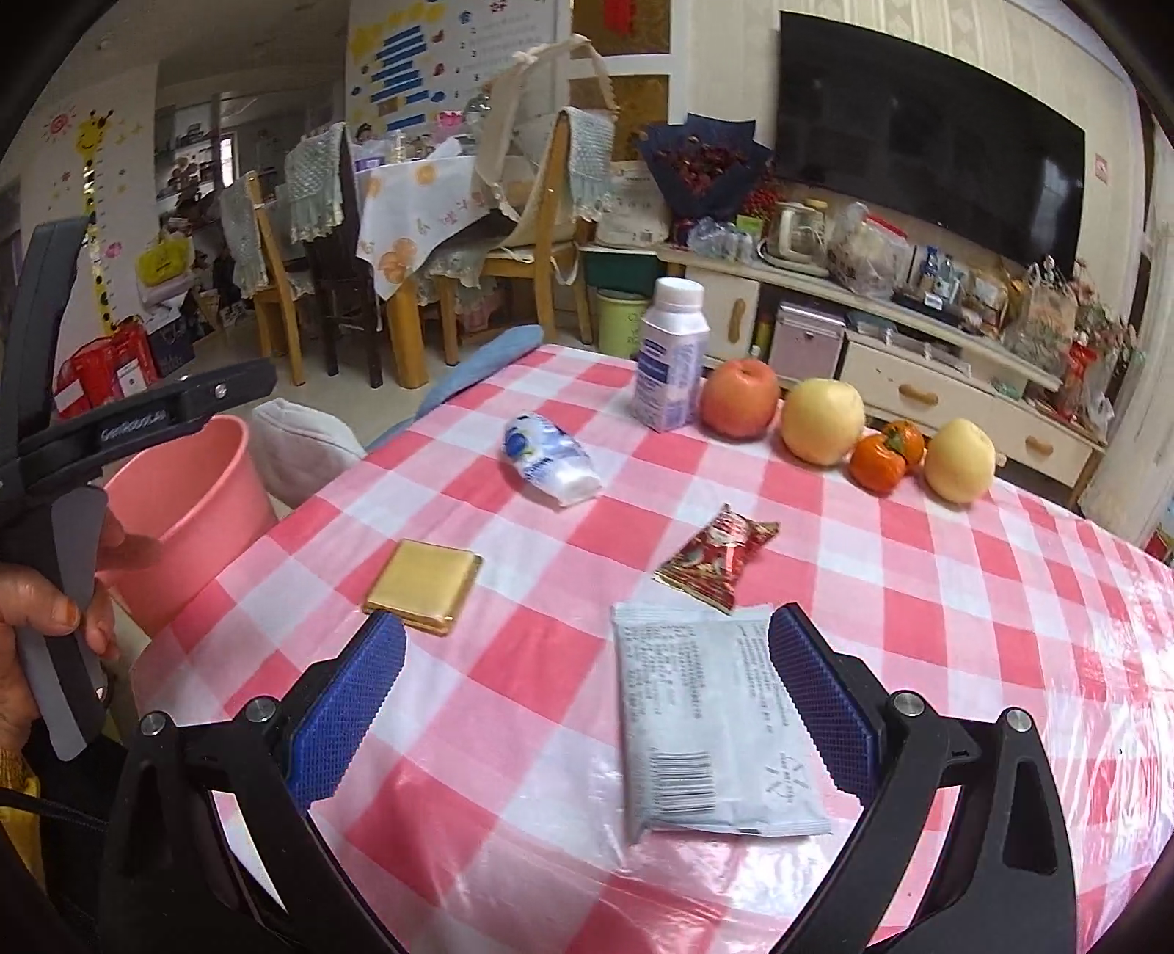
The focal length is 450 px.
Query: Tell me if the white bottle seen at <674, 329> would slide into a 3 centimetres opening without touching the sides. Answer in JSON.
Result: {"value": false}
Query: wondering how long the blue-white wrapper seen at <552, 461> is
Use centimeters. Answer in JSON.
Result: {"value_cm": 8.9}
